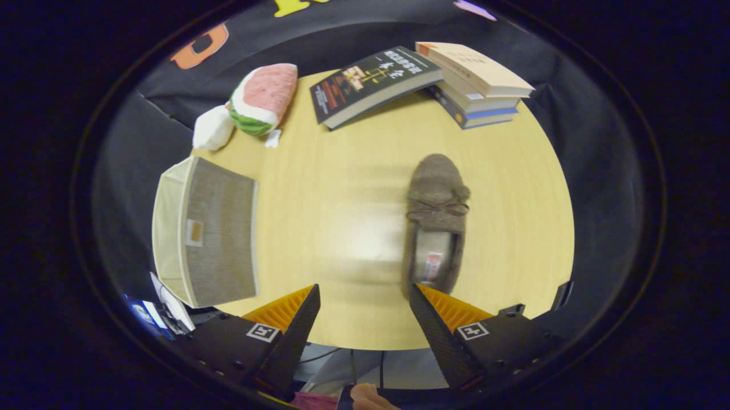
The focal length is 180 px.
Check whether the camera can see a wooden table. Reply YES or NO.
YES
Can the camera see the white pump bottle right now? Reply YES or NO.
NO
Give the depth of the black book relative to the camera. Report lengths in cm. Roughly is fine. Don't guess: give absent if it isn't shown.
27 cm
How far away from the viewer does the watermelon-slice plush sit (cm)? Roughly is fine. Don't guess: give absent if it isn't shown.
27 cm
